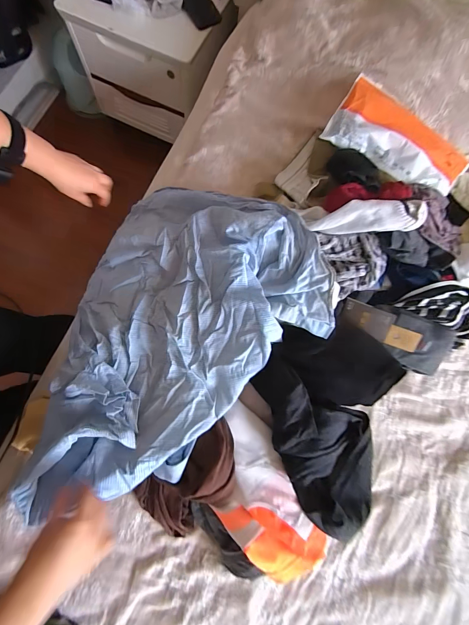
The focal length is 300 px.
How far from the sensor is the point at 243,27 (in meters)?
0.719

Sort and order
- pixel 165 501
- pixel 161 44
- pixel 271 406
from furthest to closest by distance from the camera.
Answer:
pixel 161 44, pixel 271 406, pixel 165 501

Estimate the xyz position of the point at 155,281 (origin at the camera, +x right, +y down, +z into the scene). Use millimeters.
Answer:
(-158, -62, 566)

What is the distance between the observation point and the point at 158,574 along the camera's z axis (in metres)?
0.487

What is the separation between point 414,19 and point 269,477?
862 mm

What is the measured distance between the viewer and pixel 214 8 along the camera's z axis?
0.827m

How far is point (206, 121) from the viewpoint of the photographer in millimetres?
667

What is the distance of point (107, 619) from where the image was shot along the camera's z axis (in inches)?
18.51

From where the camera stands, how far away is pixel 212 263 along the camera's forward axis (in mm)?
515

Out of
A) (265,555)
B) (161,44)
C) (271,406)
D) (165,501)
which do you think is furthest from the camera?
(161,44)

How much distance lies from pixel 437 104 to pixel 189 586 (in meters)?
0.963

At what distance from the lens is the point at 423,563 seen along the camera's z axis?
53.0 cm

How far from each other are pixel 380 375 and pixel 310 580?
35.6 centimetres

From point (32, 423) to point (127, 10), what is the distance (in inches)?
42.02

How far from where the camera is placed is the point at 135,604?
18.75 inches

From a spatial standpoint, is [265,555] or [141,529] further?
[141,529]

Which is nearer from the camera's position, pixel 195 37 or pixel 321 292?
pixel 321 292

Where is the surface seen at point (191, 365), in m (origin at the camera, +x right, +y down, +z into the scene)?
(-0.073, 0.086, 0.483)

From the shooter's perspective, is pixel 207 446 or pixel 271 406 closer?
pixel 207 446

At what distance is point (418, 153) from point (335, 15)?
14.02 inches

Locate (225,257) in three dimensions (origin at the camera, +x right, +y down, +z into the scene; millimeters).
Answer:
(-20, -94, 505)

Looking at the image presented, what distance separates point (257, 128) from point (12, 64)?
4.200 feet

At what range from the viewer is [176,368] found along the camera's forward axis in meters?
0.487
